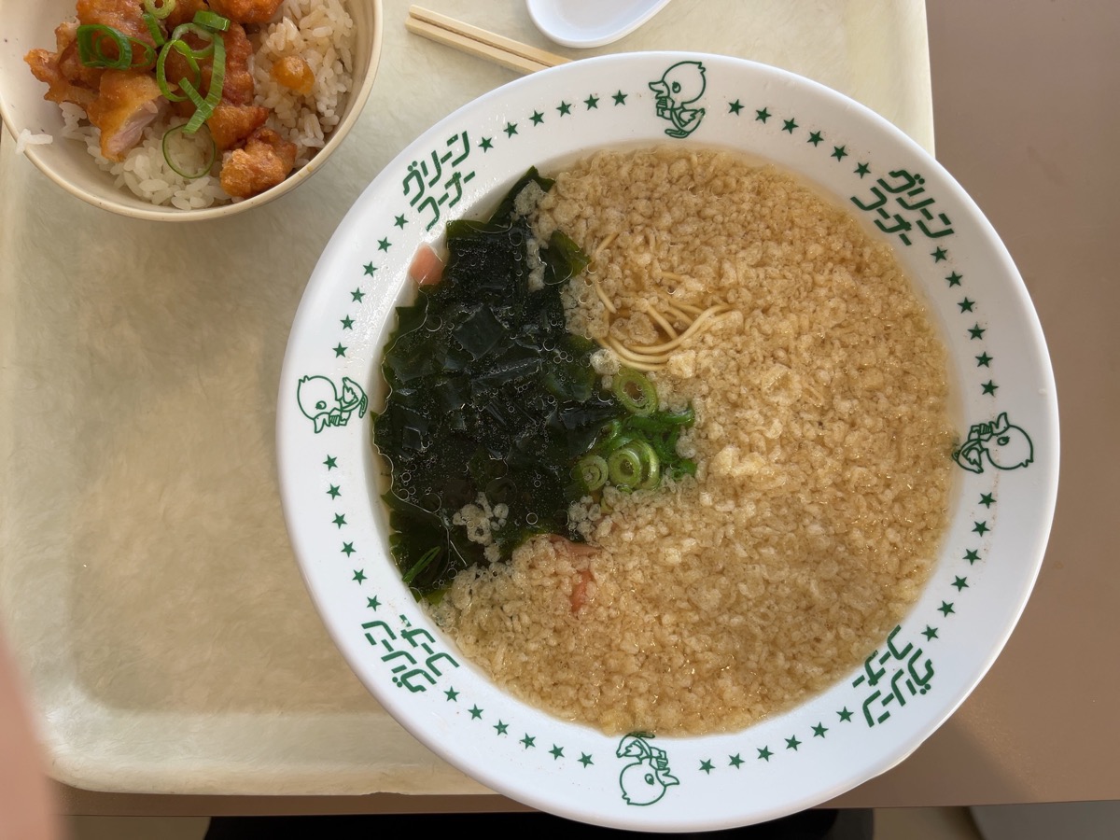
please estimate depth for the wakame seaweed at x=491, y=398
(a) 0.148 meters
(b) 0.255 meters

b

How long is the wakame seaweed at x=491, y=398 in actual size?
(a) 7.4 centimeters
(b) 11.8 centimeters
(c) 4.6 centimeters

b

